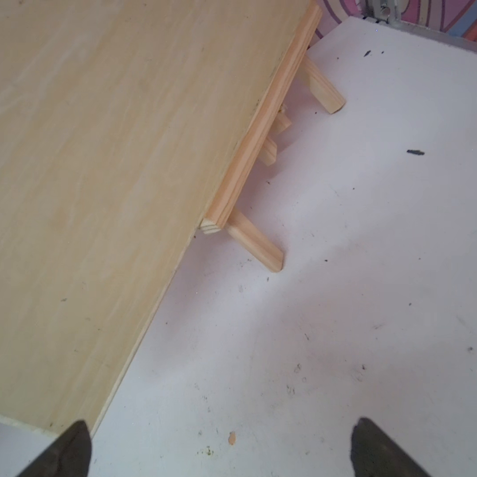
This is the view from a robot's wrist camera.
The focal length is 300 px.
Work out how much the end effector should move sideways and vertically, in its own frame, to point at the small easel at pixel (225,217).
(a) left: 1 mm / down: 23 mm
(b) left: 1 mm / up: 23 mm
b
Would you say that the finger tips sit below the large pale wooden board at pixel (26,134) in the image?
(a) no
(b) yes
b
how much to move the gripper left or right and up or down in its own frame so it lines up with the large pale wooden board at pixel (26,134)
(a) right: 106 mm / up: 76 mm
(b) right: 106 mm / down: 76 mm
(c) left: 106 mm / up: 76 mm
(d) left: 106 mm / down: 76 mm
c
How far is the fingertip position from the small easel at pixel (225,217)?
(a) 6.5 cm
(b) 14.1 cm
b
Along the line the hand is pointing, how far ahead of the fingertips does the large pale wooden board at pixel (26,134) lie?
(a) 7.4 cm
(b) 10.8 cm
b
